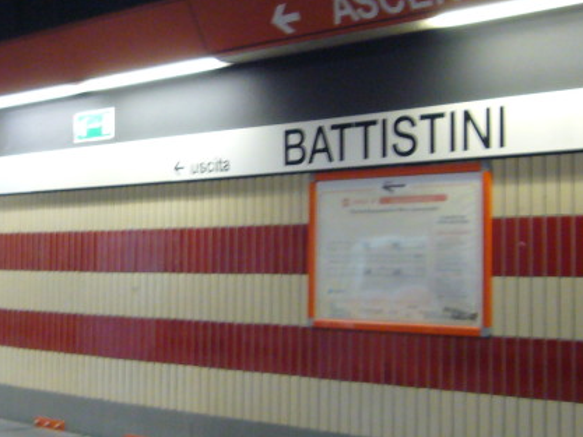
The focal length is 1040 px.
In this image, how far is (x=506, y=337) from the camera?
4.47 meters

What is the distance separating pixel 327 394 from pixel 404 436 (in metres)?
0.45

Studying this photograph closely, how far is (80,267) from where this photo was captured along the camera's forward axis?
6.31 m

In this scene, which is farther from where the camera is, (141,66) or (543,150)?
(141,66)

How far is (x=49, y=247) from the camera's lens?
257 inches

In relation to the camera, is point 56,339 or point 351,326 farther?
point 56,339

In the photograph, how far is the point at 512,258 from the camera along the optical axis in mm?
4470

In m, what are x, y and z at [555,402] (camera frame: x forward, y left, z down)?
(4.31, -1.02, 0.72)

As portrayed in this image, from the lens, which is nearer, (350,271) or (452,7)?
(452,7)

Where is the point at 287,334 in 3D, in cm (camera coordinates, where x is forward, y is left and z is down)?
(520, 3, 57)

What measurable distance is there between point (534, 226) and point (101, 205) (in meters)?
2.77

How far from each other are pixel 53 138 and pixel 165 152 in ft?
3.58

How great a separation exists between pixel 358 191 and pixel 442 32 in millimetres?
815

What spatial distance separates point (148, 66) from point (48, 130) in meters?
1.43

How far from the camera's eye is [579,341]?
4.27 meters

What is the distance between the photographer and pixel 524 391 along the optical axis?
14.4ft

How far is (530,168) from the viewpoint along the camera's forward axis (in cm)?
443

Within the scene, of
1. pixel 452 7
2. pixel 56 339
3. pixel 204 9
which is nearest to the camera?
pixel 452 7

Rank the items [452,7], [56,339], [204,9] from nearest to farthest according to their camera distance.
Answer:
[452,7] → [204,9] → [56,339]

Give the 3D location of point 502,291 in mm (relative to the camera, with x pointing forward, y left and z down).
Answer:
(4494, -857, 299)

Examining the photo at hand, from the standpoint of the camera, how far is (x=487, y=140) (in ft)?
14.8

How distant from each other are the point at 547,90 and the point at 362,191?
0.98 meters

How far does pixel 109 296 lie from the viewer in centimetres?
613
